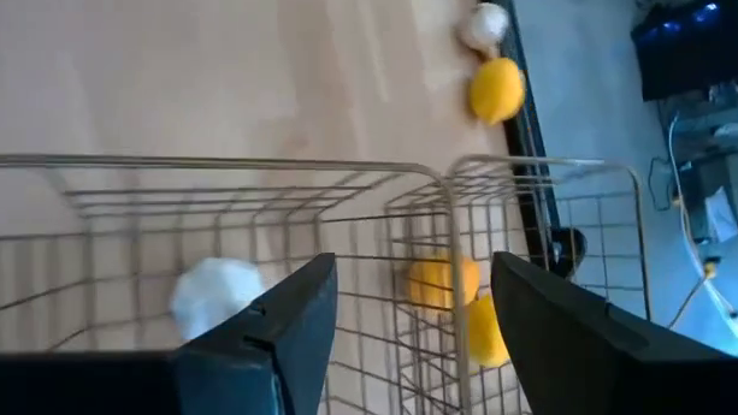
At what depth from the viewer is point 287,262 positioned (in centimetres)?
31.1

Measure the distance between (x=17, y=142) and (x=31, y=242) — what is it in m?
0.06

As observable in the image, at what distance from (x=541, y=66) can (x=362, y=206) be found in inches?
75.97

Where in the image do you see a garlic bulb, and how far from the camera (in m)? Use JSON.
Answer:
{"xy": [217, 292], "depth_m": 0.242}

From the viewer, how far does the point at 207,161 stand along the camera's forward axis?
0.17 meters

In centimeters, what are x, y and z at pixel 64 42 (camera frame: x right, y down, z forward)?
(-19.2, -10.4, 24.7)

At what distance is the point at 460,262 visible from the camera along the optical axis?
0.23m

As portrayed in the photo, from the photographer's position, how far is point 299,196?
31.9 centimetres

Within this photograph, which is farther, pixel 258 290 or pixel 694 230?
pixel 694 230

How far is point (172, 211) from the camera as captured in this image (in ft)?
0.89

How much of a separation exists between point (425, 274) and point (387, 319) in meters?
0.05

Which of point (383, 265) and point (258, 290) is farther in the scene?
point (383, 265)

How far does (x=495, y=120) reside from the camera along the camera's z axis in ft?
1.33

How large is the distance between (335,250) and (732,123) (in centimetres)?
313.1

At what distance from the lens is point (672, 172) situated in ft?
8.39

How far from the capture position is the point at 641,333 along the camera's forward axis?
62mm

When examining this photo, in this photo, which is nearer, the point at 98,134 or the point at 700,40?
the point at 98,134

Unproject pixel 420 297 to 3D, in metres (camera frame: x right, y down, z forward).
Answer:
(0.046, 0.081, 0.351)
